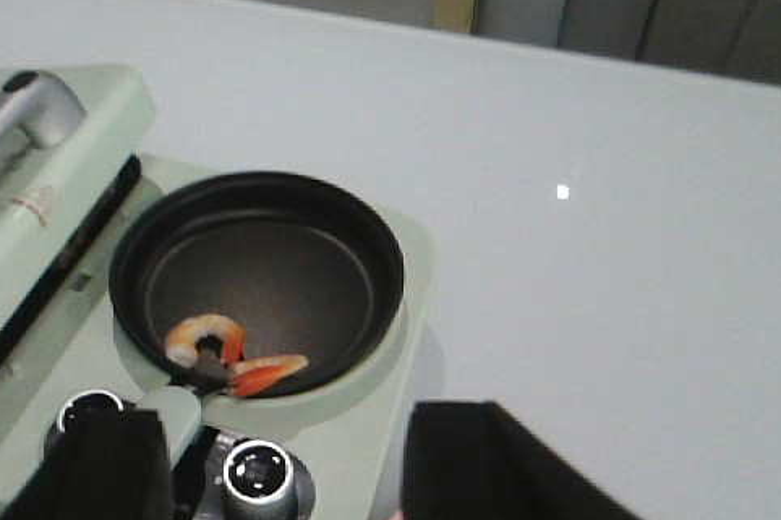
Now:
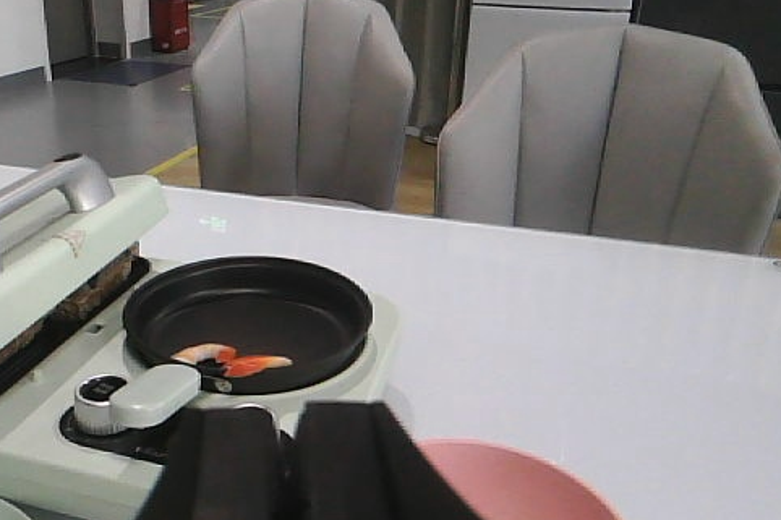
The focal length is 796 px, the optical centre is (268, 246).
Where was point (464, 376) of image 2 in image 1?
[504, 300]
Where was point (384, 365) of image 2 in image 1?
[417, 339]
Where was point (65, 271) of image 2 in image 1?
[33, 251]
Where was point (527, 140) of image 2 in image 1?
out of view
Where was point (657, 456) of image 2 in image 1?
[718, 422]
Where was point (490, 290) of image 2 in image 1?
[540, 160]
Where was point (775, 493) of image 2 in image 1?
out of view
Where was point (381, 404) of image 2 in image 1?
on the gripper
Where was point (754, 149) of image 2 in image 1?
out of view
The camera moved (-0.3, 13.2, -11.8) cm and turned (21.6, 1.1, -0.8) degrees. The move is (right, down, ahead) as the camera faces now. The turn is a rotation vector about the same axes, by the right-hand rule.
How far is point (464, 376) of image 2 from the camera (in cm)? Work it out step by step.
Same point in image 1: (504, 300)
Lens distortion: small
Without the rotation = (504, 300) rotated by (-21.6, -1.1, 0.8) degrees = (508, 628)
Disparity in y = 628 - 376 = 252 px
Pixels from centre = 628 - 246 = 382 px
Depth = (focal length · move down - pixels from centre · move ahead) / disparity = (796 · 13.2 - 382 · (-11.8)) / 252 = (10507.2 - (-4507.6)) / 252 = 15014.8 / 252 = 59.6 cm
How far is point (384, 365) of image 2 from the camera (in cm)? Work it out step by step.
Same point in image 1: (417, 339)
Lens distortion: small
Without the rotation = (417, 339) rotated by (-21.6, -1.1, 0.8) degrees = (415, 675)
Disparity in y = 675 - 365 = 310 px
Pixels from centre = 675 - 246 = 429 px
Depth = (focal length · move down - pixels from centre · move ahead) / disparity = (796 · 13.2 - 429 · (-11.8)) / 310 = (10507.2 - (-5062.2)) / 310 = 15569.4 / 310 = 50.2 cm
